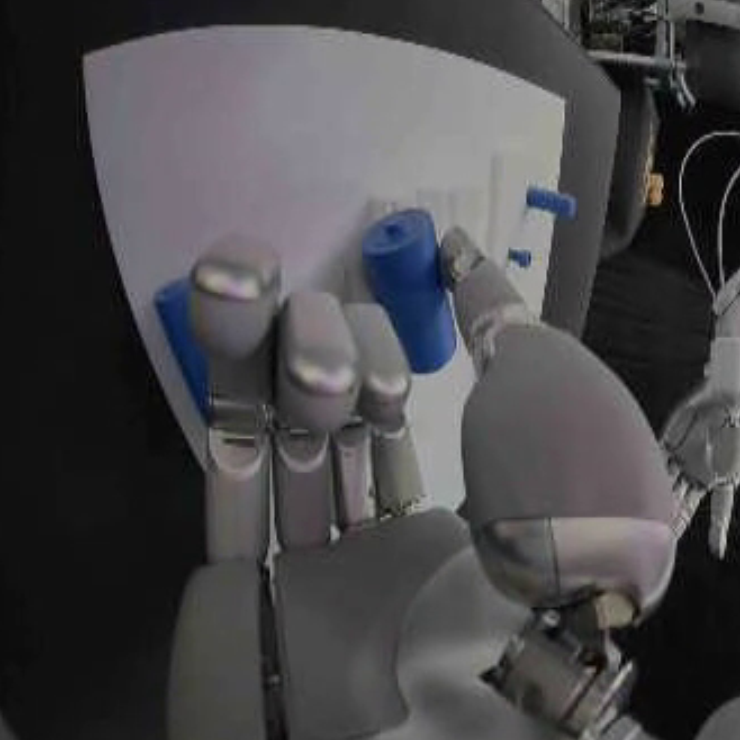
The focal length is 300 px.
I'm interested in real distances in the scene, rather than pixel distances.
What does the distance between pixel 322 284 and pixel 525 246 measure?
220 mm

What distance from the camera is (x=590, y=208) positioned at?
1.332 feet

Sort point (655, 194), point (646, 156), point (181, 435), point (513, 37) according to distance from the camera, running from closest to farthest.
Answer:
point (181, 435)
point (513, 37)
point (646, 156)
point (655, 194)

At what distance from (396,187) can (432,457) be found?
18.5 cm

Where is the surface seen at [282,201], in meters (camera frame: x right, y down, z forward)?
(-0.038, -0.055, 0.117)

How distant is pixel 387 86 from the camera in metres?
0.122

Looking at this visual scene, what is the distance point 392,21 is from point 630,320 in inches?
81.07

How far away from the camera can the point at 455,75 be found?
0.142 m

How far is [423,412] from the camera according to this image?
0.228m

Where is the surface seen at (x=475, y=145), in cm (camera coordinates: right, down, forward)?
(6.8, -12.2, 17.1)

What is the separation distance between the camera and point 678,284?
161.8 centimetres

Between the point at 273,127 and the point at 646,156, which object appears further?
the point at 646,156

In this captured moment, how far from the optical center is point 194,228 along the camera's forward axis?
100mm

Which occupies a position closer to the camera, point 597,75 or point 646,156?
point 597,75

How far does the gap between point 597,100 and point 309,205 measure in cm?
48.6

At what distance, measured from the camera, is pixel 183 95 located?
7.8cm

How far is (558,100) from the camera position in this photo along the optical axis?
0.223 m
